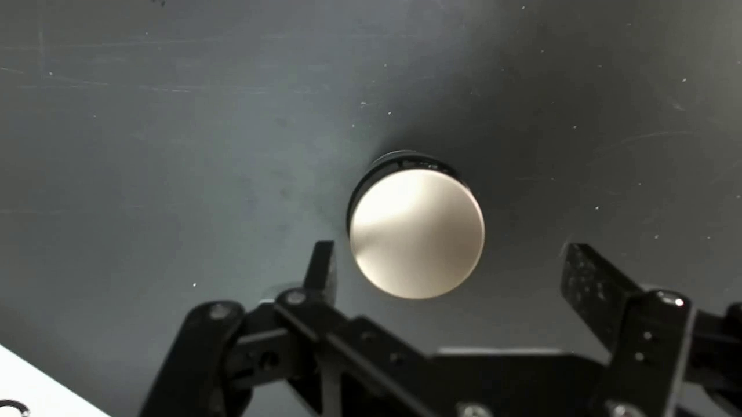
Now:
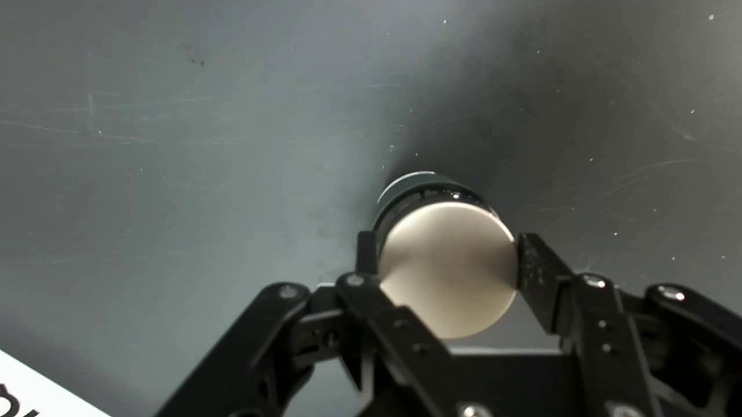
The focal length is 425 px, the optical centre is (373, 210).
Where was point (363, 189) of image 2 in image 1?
[331, 149]
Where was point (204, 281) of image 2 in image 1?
[160, 240]
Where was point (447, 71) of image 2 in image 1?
[426, 24]
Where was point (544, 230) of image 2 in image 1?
[521, 201]
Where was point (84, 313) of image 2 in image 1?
[32, 269]
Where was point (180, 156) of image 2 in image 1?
[137, 104]
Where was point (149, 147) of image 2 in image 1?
[104, 92]
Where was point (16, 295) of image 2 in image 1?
out of view
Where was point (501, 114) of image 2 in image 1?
[481, 73]
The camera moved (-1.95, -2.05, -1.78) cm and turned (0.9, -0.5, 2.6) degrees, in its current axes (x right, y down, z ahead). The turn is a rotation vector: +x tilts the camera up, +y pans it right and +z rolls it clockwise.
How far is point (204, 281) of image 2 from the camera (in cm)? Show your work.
In image 1: (160, 240)
Lens distortion: small
Corrected for the turn = (160, 240) rotated by (-0.9, 0.5, -2.6) degrees = (166, 256)
Parallax in x = 166 - 204 = -38 px
Pixels from centre = 166 - 373 = -207 px
Depth = (focal length * move right - pixels from centre * move ahead) / parallax = (425 * (-1.95) - (-207) * (-1.78)) / (-38) = (-828.75 - 368.46) / (-38) = -1197.21 / (-38) = 31.5 cm
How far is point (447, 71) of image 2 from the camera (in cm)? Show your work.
In image 1: (426, 24)
Lens distortion: small
Corrected for the turn = (426, 24) rotated by (-0.9, 0.5, -2.6) degrees = (421, 29)
Parallax in y = 29 - 71 = -42 px
Pixels from centre = 29 - 210 = -181 px
Depth = (focal length * move down - pixels from centre * move ahead) / parallax = (425 * (-2.05) - (-181) * (-1.78)) / (-42) = (-871.25 - 322.18) / (-42) = -1193.43 / (-42) = 28.4 cm
